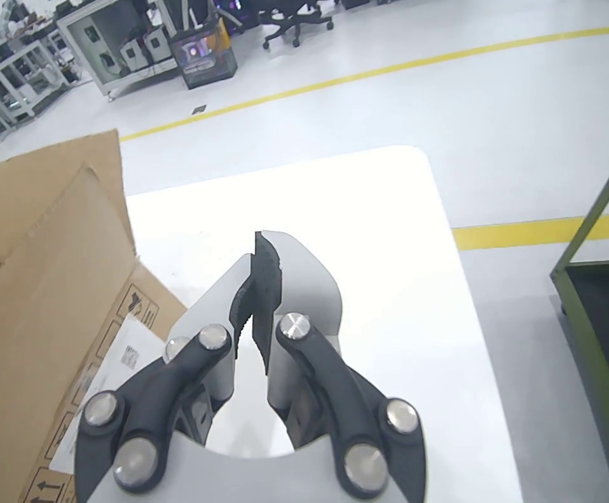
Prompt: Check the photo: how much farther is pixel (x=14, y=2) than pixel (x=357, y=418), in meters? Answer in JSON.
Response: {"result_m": 3.32}

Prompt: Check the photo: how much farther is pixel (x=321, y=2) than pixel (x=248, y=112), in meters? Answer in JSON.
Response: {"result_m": 1.12}

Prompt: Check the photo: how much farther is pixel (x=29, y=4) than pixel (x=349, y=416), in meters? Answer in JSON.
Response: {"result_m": 3.58}

